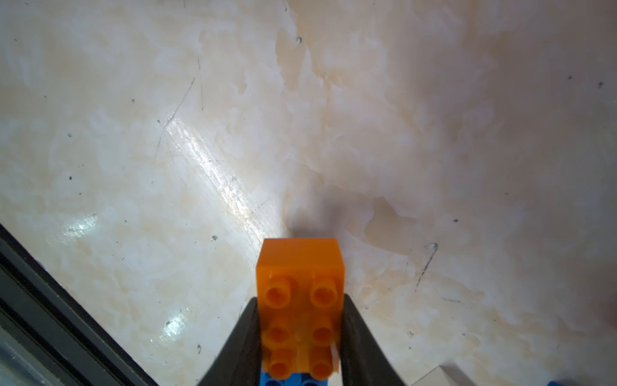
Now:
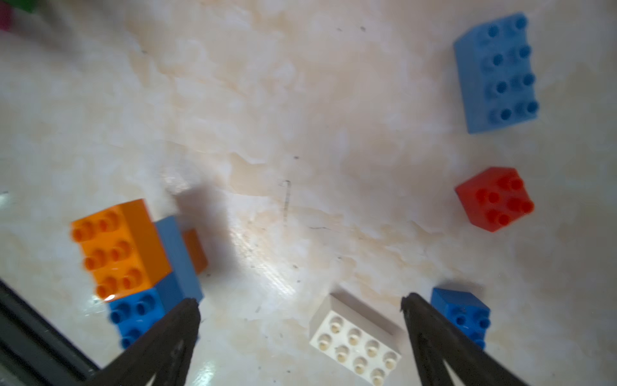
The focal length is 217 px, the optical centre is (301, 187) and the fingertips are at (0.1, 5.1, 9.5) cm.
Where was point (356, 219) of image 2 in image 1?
[498, 300]
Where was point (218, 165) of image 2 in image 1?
[358, 208]
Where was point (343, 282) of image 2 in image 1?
[458, 358]
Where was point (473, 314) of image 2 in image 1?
out of view
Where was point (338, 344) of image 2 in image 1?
out of view
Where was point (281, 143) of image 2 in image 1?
[442, 201]
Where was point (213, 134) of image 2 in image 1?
[362, 171]
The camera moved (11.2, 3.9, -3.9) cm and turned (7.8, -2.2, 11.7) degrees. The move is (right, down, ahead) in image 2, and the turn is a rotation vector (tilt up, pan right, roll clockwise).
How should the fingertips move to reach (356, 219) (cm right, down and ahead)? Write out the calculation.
In image 1: (498, 300)
Lens distortion: small
With the camera's turn undone = (498, 300) rotated by (-7.8, 2.2, -11.7) degrees = (554, 296)
Disparity in x = 554 − 356 = 198 px
Pixels from centre = 554 − 301 = 253 px
Depth = (focal length × move right − pixels from centre × move ahead) ÷ disparity = (217 × 11.2 − 253 × (-3.9)) ÷ 198 = (2430.4 − (-986.7)) ÷ 198 = 3417.1 ÷ 198 = 17.3 cm
Right of the camera ≈ 4.3 cm
Down from the camera ≈ 2.4 cm
Offset = (right, down, depth) − fingertips = (4.3, 2.4, 17.3) − (0.1, 5.1, 9.5) = (4.2, -2.7, 7.8) cm
Between the fingers? no
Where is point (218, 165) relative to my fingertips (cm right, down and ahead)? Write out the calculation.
In image 1: (358, 208)
Lens distortion: small
With the camera's turn undone = (358, 208) rotated by (-7.8, 2.2, -11.7) degrees = (374, 225)
Disparity in x = 374 − 218 = 156 px
Pixels from centre = 374 − 301 = 73 px
Depth = (focal length × move right − pixels from centre × move ahead) ÷ disparity = (217 × 11.2 − 73 × (-3.9)) ÷ 156 = (2430.4 − (-284.7)) ÷ 156 = 2715.1 ÷ 156 = 17.4 cm
Right of the camera = (x − centre x) × depth ÷ focal length = (218 − 301) × 17.4 ÷ 217 = -6.7 cm
Down from the camera = (y − centre y) × depth ÷ focal length = (165 − 187) × 17.4 ÷ 217 = -1.8 cm
Offset = (right, down, depth) − fingertips = (-6.7, -1.8, 17.4) − (0.1, 5.1, 9.5) = (-6.8, -6.9, 7.9) cm
Between the fingers? no
